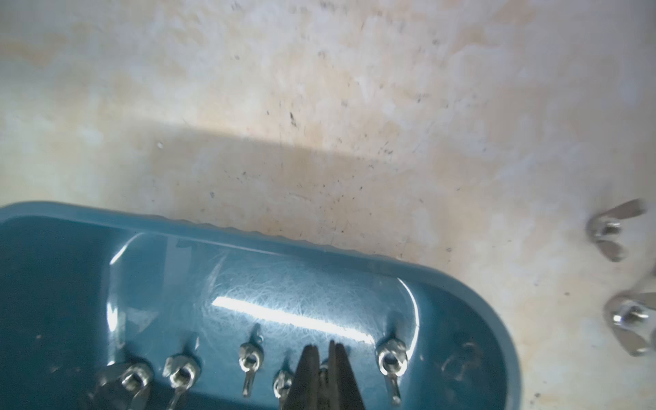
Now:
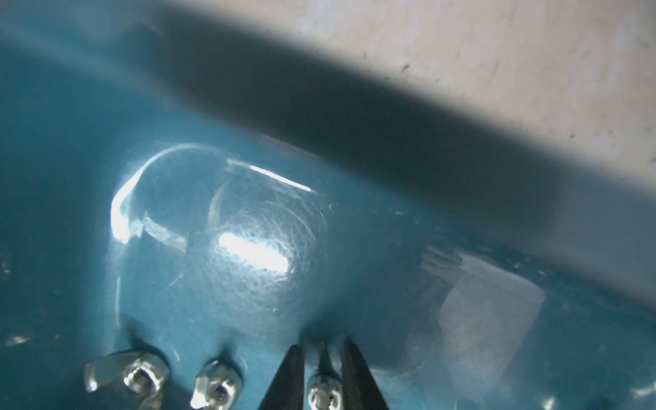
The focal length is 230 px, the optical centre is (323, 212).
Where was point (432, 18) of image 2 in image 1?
[249, 143]
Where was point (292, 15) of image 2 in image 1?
[189, 153]
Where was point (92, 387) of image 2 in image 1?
[103, 383]
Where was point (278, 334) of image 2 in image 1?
[214, 319]
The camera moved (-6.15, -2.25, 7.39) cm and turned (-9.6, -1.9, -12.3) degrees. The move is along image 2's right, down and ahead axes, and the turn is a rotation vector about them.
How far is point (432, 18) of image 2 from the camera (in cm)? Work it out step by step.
Match in image 1: (249, 143)
Lens distortion: small, but non-square pixels can throw off triangulation
Depth ~ 6.5 cm
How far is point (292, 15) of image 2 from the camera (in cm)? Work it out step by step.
Match in image 1: (189, 153)
Lens distortion: small, but non-square pixels can throw off triangulation
Depth ~ 6.9 cm
